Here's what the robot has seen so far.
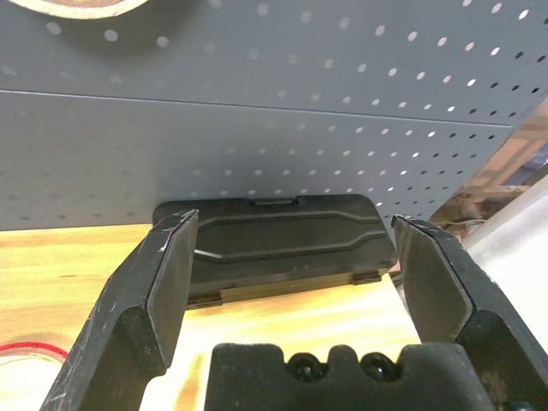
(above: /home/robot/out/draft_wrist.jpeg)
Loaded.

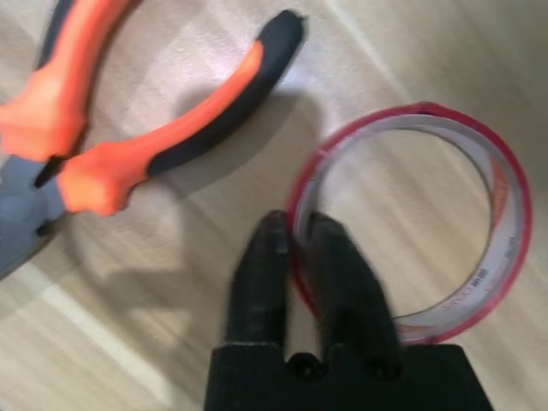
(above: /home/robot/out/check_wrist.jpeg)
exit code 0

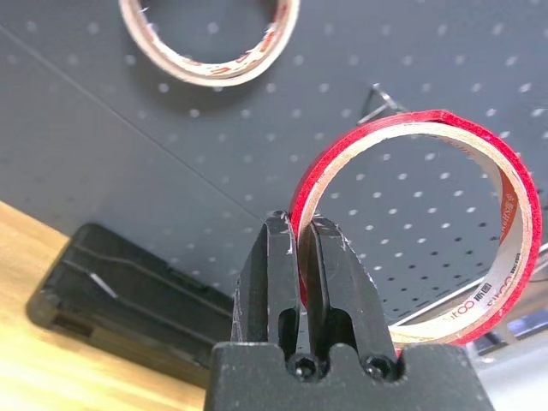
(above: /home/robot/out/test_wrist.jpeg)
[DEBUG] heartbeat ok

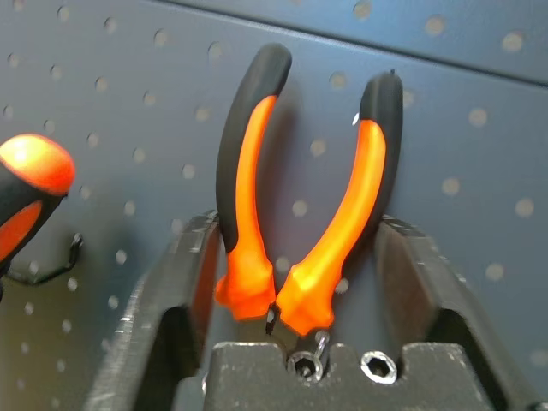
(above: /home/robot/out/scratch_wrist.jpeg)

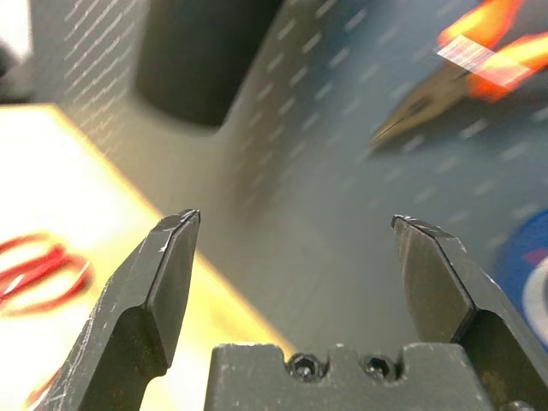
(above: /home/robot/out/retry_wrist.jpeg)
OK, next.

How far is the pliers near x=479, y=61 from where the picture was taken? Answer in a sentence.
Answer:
It's roughly 0.161 m from the lens.
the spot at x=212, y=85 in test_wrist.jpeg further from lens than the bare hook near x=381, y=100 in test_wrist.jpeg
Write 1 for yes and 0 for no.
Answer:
0
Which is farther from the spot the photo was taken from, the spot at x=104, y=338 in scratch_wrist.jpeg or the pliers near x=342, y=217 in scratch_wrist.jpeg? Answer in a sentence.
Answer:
It would be the spot at x=104, y=338 in scratch_wrist.jpeg.
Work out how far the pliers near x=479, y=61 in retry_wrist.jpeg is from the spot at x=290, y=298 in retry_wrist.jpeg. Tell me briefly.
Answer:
Somewhere around 0.235 m.
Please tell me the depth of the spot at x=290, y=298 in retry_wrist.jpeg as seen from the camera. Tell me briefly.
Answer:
Looks like 0.317 m.
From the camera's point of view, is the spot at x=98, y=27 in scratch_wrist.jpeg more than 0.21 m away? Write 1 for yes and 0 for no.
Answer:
0
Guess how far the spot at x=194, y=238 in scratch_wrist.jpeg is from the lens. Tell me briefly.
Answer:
Estimated at 0.108 m.
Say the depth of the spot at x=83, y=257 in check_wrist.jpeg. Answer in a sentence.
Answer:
That's 0.125 m.
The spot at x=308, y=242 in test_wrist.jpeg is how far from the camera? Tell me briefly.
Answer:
0.118 m from the camera.
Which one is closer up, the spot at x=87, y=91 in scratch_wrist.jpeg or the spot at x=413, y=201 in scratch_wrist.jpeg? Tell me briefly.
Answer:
Looks like the spot at x=413, y=201 in scratch_wrist.jpeg.
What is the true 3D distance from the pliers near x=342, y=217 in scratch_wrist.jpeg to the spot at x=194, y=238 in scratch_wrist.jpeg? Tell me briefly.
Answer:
Estimated: 0.050 m.
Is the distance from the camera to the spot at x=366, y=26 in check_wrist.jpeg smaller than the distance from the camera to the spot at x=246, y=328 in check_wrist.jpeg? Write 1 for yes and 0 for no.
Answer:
0
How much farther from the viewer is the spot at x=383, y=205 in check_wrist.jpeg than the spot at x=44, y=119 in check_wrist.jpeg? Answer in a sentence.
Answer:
Depth difference is 0.025 m.
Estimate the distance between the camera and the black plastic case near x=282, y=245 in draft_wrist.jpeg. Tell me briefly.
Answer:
About 0.267 m.
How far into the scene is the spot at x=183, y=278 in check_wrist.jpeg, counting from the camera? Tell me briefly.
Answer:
0.128 m, roughly.
